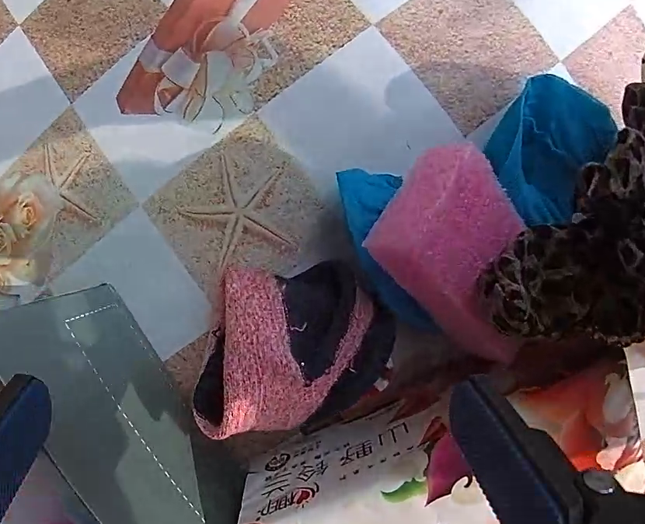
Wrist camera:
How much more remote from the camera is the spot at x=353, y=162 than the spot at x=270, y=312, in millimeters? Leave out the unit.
36
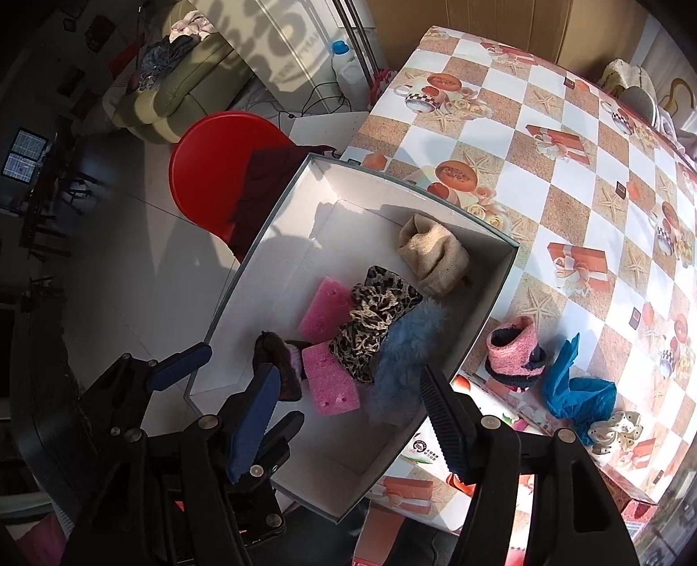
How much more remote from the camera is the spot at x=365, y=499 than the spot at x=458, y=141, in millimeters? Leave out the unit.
106
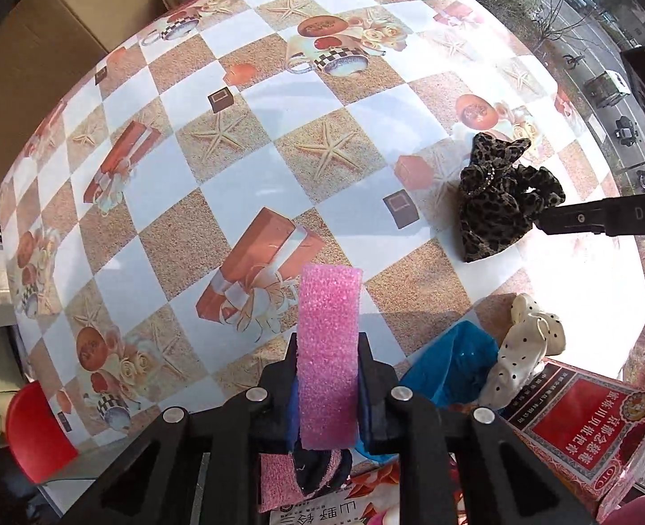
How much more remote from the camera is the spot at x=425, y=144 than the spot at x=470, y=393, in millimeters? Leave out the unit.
26
